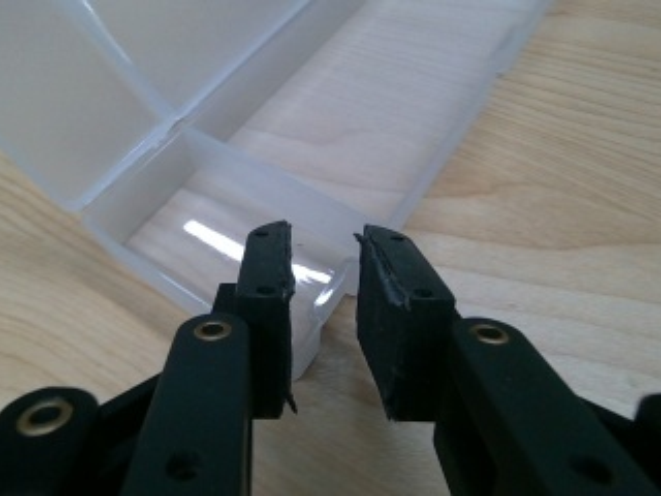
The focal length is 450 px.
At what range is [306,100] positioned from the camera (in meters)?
0.166

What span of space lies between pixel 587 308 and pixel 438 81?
95 mm

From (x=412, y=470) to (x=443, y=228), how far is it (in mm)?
68

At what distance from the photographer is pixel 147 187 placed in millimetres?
132

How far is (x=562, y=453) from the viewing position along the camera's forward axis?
0.051m

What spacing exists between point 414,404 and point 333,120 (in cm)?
11.0

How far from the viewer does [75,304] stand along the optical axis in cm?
12.3

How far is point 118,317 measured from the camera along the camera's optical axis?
0.400ft

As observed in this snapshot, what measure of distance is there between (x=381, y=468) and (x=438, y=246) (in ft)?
0.207

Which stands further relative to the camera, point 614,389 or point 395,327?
point 614,389

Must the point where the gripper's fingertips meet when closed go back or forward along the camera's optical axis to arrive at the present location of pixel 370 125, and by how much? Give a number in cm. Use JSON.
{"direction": "forward", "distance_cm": 4.7}

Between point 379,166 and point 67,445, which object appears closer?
point 67,445

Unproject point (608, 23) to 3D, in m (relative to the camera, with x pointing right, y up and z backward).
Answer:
(0.111, 0.090, -0.191)

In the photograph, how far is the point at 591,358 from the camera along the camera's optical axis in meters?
0.120

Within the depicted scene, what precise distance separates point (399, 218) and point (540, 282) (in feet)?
0.140

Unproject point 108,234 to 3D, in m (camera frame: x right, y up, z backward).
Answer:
(-0.069, 0.004, -0.133)

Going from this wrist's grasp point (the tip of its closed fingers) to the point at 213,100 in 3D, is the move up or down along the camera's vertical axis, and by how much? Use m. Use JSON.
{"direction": "up", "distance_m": 0.055}

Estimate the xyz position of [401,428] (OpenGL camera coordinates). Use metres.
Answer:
(0.017, -0.044, -0.110)

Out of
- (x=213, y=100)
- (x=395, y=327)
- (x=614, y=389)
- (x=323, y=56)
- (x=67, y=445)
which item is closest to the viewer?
(x=67, y=445)

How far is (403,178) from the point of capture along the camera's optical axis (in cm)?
14.8

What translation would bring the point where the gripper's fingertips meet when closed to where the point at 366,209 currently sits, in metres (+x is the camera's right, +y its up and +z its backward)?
(0.013, 0.018, -0.029)

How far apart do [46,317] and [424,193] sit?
119mm

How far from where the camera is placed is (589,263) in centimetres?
13.4

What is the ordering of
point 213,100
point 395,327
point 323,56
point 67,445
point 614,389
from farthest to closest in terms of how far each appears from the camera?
point 323,56 > point 213,100 > point 614,389 > point 395,327 > point 67,445

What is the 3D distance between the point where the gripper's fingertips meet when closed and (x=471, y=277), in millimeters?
45

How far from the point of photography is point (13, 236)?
134 millimetres

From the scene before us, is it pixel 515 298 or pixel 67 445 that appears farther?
pixel 515 298
